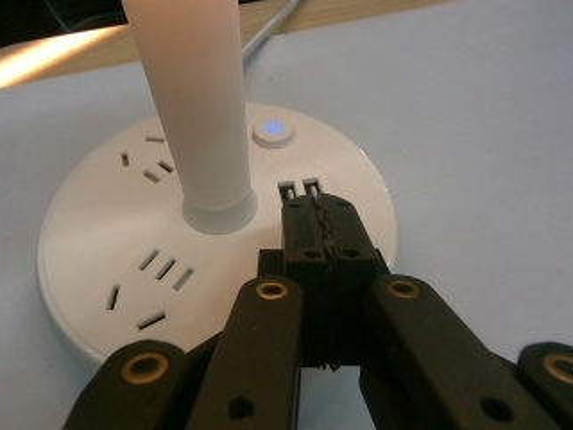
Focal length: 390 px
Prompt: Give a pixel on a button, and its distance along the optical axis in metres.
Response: (273, 131), 0.149 meters

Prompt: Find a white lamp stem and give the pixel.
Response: (196, 99)

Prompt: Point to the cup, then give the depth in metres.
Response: I don't see any cup in this image.

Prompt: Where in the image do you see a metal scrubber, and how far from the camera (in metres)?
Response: This photo doesn't show any metal scrubber.

